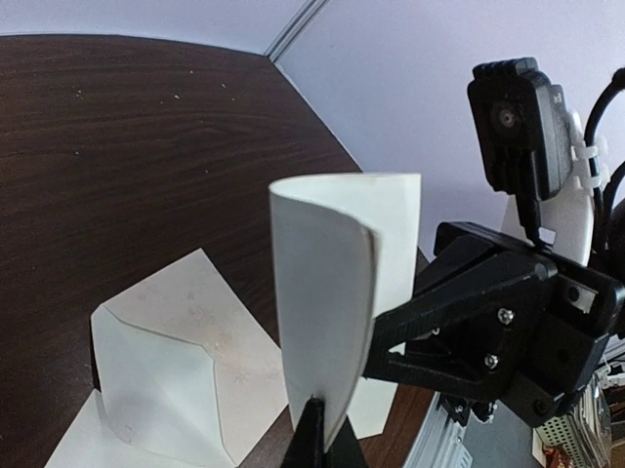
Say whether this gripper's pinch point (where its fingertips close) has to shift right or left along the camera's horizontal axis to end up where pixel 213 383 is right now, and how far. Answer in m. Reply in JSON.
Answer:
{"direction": "left", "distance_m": 0.087}

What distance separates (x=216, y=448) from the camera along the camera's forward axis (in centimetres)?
20.7

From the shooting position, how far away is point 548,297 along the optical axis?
0.361ft

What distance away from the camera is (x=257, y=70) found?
0.58 metres

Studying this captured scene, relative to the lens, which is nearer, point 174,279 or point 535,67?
point 535,67

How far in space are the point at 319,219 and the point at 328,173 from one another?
47.6cm

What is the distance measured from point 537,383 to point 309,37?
0.78 metres

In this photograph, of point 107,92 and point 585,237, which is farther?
point 107,92

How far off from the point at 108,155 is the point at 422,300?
1.034 feet

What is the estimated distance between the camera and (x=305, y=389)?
0.09 m

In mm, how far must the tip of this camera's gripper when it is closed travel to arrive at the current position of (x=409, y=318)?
42

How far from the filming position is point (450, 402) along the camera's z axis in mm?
411

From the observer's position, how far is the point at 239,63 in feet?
1.81

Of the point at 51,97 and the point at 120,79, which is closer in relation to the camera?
the point at 51,97

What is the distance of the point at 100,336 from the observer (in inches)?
7.67

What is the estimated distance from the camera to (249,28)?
0.58 metres

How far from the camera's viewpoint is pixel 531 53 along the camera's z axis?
449 mm

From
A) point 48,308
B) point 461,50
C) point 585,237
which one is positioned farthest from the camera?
point 461,50

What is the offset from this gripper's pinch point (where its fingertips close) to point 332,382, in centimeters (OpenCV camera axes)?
(0.2, -1.7, -1.2)

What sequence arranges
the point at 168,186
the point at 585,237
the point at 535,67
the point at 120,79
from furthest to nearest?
the point at 120,79 → the point at 168,186 → the point at 585,237 → the point at 535,67

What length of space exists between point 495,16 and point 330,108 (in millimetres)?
406

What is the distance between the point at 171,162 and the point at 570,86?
0.65 metres

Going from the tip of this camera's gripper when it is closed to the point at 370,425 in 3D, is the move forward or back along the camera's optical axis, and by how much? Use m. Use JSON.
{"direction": "forward", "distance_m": 0.038}

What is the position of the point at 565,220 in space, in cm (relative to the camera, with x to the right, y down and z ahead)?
(10.7, -1.0, 11.7)

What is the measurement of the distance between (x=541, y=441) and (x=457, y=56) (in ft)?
2.84

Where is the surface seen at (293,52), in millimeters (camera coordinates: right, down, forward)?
(-66, -456, 689)

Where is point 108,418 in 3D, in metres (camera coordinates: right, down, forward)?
(-0.143, 0.118, 0.168)
